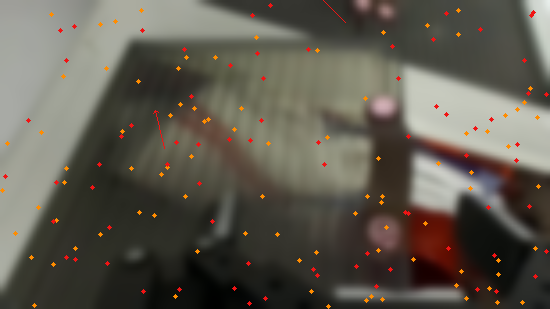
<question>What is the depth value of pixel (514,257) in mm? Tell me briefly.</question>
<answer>That's 121 millimetres.</answer>
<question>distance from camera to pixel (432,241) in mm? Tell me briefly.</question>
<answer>About 350 millimetres.</answer>
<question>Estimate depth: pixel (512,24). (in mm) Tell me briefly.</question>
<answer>I'd say 439 millimetres.</answer>
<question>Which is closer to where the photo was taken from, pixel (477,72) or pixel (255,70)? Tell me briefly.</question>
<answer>Going with pixel (255,70).</answer>
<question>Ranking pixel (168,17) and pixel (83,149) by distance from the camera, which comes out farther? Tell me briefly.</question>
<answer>The more distant is pixel (168,17).</answer>
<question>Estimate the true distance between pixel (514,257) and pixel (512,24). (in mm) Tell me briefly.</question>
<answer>Roughly 411 millimetres in a straight line.</answer>
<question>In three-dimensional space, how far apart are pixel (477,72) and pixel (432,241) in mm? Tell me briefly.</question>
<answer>Estimated: 169 millimetres.</answer>
